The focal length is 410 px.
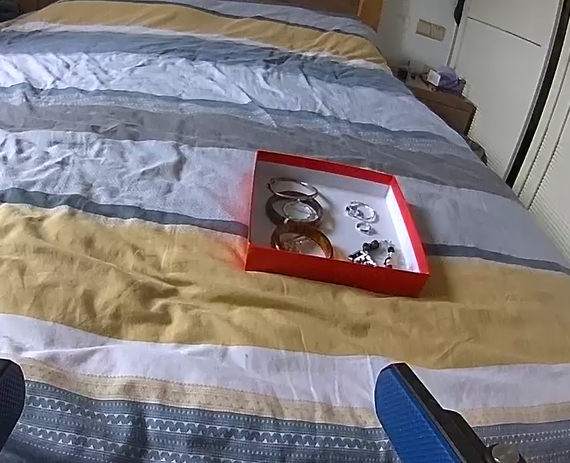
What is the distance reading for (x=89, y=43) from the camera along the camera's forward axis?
44.34 inches

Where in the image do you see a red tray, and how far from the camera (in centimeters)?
(332, 278), 42.7 centimeters

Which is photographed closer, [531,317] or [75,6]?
[531,317]

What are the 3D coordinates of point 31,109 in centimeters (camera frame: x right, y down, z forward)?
(-46.9, -23.9, 64.8)

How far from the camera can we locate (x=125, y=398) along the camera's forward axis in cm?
27.0

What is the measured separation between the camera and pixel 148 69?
94.4 cm

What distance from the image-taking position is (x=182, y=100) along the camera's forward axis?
0.792 metres

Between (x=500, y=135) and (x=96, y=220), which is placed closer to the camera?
(x=96, y=220)

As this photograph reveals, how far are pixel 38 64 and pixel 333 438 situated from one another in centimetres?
109.2

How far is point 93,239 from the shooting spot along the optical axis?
0.405 m

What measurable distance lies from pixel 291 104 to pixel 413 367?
26.19 inches

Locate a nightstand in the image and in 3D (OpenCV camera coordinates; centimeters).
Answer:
[442, 101], at (78.1, -61.6, 182.0)

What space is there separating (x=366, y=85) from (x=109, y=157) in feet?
2.963

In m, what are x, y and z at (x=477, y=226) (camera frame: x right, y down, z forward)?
(0.306, -0.010, 0.600)

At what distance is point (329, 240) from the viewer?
0.475 metres

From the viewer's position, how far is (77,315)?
1.051 ft

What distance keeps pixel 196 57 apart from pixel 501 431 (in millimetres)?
1153

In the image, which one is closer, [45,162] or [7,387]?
[7,387]

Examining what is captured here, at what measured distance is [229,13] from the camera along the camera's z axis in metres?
1.515
